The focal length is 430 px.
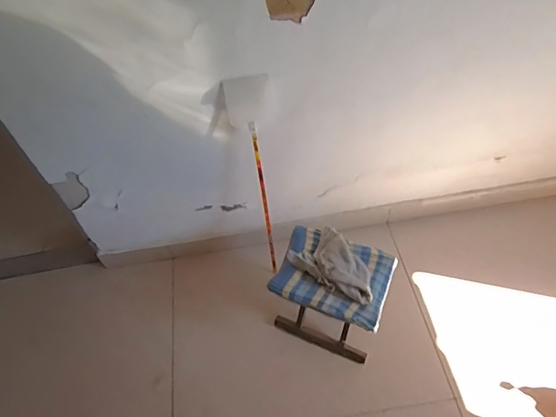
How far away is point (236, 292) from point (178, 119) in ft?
2.000

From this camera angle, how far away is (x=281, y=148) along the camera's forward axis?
3.995 feet

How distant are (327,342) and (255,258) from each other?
36.4 centimetres

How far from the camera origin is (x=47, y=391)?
148.1cm

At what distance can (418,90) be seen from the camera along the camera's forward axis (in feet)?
3.899

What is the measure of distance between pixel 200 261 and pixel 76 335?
0.521 metres

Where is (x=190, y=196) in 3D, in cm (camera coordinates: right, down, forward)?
(-27.5, -3.8, 133.7)

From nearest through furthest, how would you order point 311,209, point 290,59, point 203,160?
point 290,59 < point 203,160 < point 311,209

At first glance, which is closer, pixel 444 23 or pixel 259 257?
pixel 444 23

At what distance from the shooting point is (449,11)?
102.4 centimetres

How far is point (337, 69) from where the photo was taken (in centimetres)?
105.9

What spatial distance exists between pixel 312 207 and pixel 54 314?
1.028 m

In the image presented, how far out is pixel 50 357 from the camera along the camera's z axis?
1.537 m

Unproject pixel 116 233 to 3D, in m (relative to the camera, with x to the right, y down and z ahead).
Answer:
(-0.541, 0.085, 1.422)

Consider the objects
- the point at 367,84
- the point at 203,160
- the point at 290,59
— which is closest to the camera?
the point at 290,59

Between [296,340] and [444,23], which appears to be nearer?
[444,23]

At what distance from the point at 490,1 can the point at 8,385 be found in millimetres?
1922

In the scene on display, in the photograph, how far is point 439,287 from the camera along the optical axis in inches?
55.54

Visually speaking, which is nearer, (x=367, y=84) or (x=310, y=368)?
(x=367, y=84)

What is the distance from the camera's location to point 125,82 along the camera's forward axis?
3.363 feet

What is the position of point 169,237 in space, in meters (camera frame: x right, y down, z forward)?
(-0.373, 0.099, 1.462)

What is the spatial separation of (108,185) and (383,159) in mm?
839

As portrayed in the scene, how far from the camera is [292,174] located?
4.300 ft
